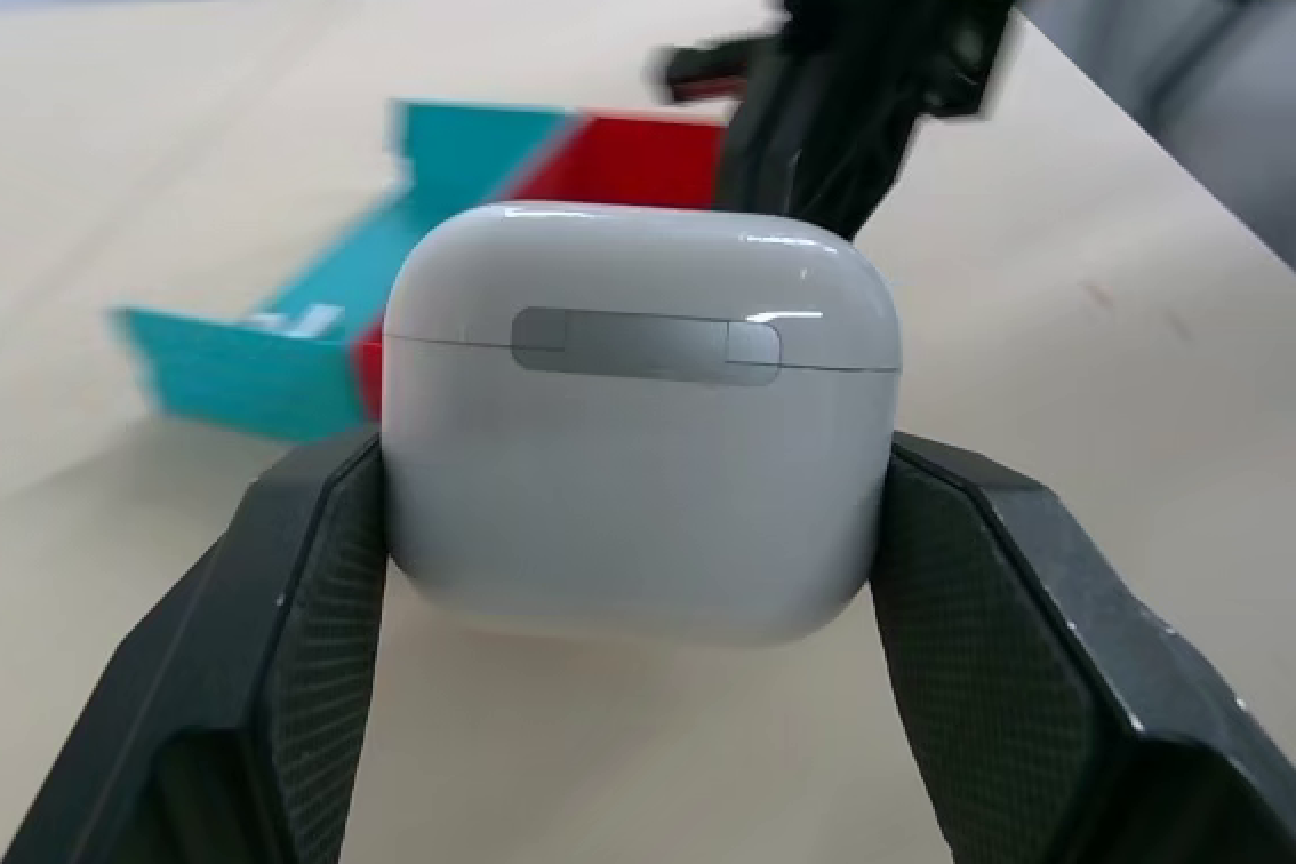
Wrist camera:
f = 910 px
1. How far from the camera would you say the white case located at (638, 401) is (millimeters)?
about 87 millimeters
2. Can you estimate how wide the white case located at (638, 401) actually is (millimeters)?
about 51 millimeters
